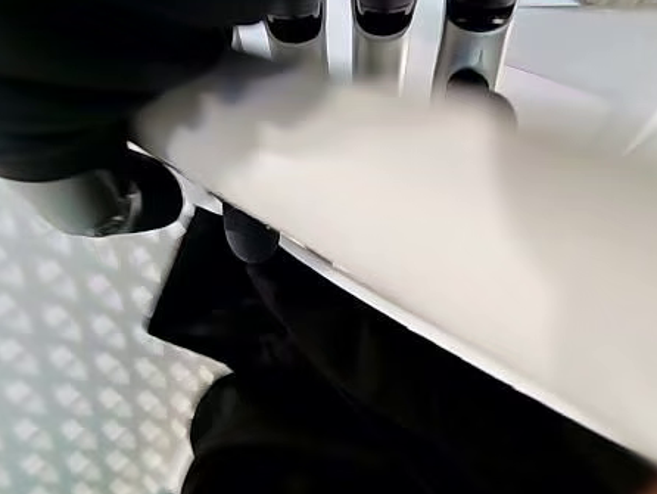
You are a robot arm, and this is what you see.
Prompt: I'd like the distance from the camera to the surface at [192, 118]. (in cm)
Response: 8.0 centimetres

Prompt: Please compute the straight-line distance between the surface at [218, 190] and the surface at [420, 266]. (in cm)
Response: 4.1 centimetres

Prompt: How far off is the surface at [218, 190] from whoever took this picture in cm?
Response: 8.5 centimetres

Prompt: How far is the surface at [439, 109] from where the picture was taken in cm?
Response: 6.6 centimetres

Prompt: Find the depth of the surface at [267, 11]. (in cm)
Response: 6.0 centimetres

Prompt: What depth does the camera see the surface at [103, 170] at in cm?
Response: 7.8 centimetres

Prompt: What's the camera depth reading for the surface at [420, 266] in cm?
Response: 6.4 centimetres

